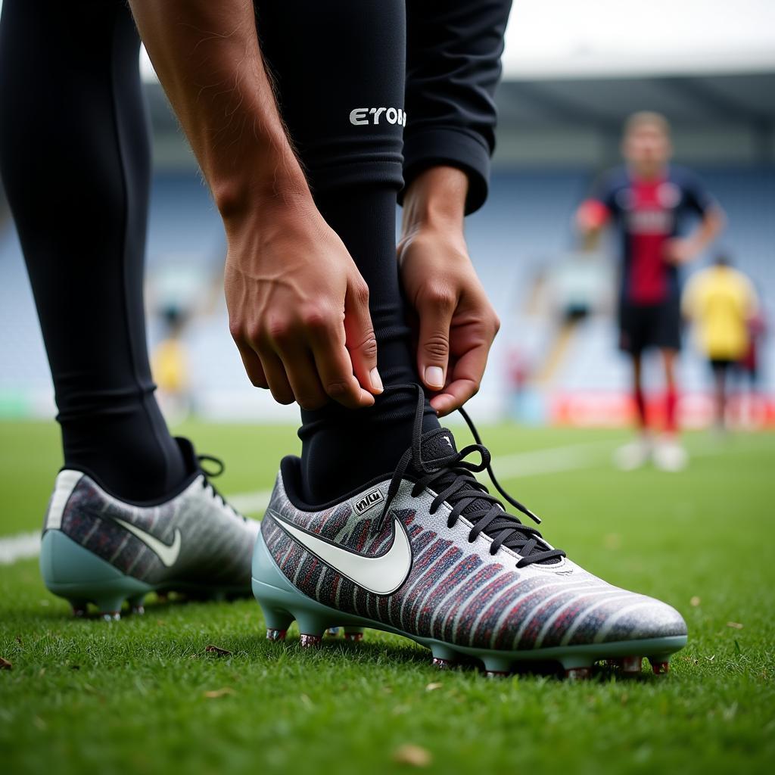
what depth is the black sock at pixel 391,412 at
Tell me briefly.
Answer:
Its depth is about 0.914 m.
Which sits closer to the camera, the spot at pixel 212,10 or the spot at pixel 105,368, in this frame? Tell me briefly.
Answer:
The spot at pixel 212,10 is nearer.
From this vantage point, how far off is the spot at pixel 470,188? Tell me briefly.
Answer:
Looks like 1.042 m.
Compute the norm of the vector from the soccer cleat at pixel 445,571 to the black shoelace at pixel 466,491. Tell me briefly.
Answer:
0.059 m
Estimate the distance between the camera and the soccer cleat at pixel 445,571. Tell me briefly.
Answer:
It's roughly 0.870 m from the lens.
